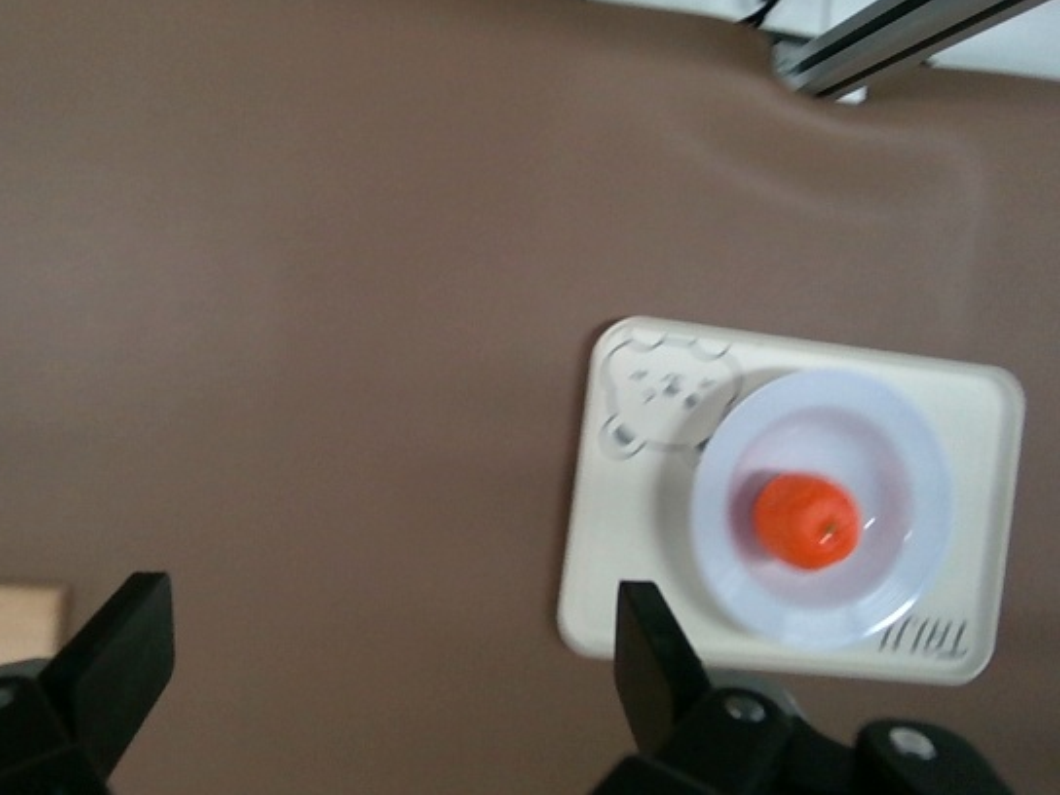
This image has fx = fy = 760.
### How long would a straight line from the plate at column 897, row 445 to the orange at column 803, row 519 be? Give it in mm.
130 mm

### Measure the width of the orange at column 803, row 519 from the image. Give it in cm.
7.8 cm

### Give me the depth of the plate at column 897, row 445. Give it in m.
0.626 m

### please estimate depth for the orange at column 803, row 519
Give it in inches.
22.4 in

